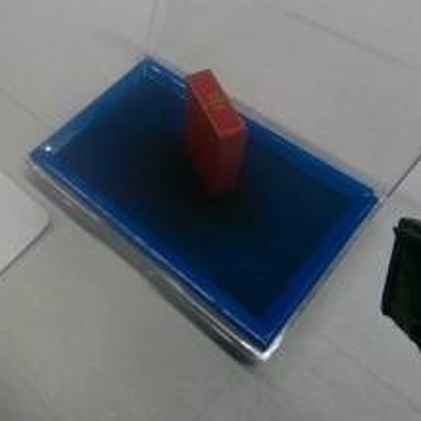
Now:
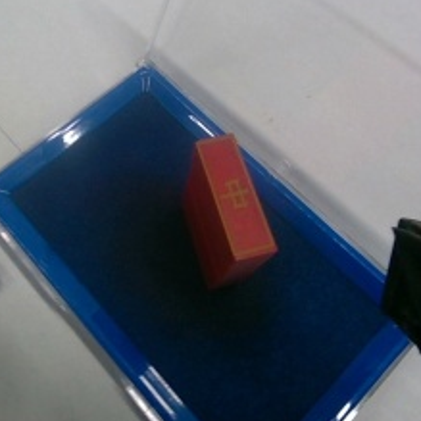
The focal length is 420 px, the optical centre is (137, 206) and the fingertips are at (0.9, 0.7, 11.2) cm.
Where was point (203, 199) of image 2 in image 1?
[196, 116]
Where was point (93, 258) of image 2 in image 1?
[123, 189]
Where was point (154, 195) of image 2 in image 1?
[162, 142]
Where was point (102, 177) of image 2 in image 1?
[122, 136]
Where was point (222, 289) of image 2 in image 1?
[221, 197]
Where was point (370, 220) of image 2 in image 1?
[328, 147]
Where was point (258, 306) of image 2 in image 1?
[250, 205]
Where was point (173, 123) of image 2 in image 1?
[171, 95]
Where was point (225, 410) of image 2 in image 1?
[236, 278]
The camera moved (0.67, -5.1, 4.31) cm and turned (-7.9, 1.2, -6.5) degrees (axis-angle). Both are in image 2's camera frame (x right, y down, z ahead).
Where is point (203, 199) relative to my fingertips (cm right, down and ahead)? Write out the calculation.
Match in image 1: (196, 116)
Lens distortion: small
With the camera's turn undone = (196, 116) rotated by (7.9, -1.2, 6.5) degrees = (203, 61)
Shift in y = 61 - 199 = -138 px
Pixels from centre = 61 - 206 = -145 px
Depth = (focal length * move down - pixels from centre * move ahead) / shift = (420 * (-5.1) - (-145) * 4.31) / (-138) = (-2142 - (-624.95)) / (-138) = -1517.05 / (-138) = 11.0 cm
Right of the camera = (x - centre x) * depth / focal length = (203 - 137) * 11.0 / 420 = 1.7 cm
Down from the camera = (y - centre y) * depth / focal length = (199 - 206) * 11.0 / 420 = -0.2 cm
Offset = (right, down, depth) - fingertips = (1.7, -0.2, 11.0) - (0.9, 0.7, 11.2) = (0.8, -0.9, -0.2) cm
Between the fingers? yes
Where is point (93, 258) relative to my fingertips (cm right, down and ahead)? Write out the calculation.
Match in image 1: (123, 189)
Lens distortion: small
With the camera's turn undone = (123, 189) rotated by (7.9, -1.2, 6.5) degrees = (119, 128)
Shift in y = 128 - 258 = -130 px
Pixels from centre = 128 - 206 = -78 px
Depth = (focal length * move down - pixels from centre * move ahead) / shift = (420 * (-5.1) - (-78) * 4.31) / (-130) = (-2142 - (-336.18)) / (-130) = -1805.82 / (-130) = 13.9 cm
Right of the camera = (x - centre x) * depth / focal length = (93 - 137) * 13.9 / 420 = -1.5 cm
Down from the camera = (y - centre y) * depth / focal length = (258 - 206) * 13.9 / 420 = 1.7 cm
Offset = (right, down, depth) - fingertips = (-1.5, 1.7, 13.9) - (0.9, 0.7, 11.2) = (-2.4, 1.0, 2.7) cm
Between the fingers? no
